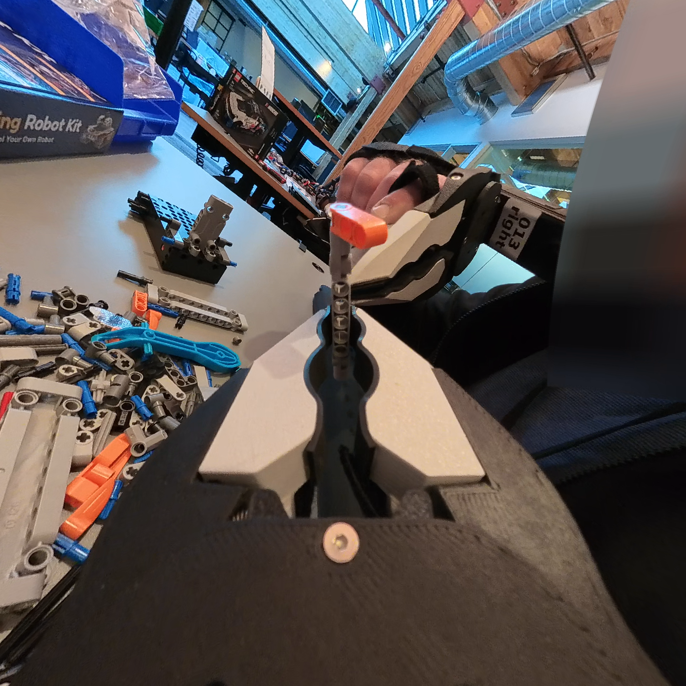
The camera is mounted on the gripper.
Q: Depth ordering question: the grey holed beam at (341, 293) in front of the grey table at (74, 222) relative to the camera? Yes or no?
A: Yes.
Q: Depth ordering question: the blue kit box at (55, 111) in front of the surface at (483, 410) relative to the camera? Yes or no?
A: No.
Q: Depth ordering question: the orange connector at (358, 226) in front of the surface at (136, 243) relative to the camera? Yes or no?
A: Yes.
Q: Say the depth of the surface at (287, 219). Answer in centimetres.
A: Around 183.8 centimetres.
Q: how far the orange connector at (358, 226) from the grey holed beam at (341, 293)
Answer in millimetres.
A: Around 28 millimetres.
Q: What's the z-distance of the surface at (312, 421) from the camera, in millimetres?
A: Around 76 millimetres.
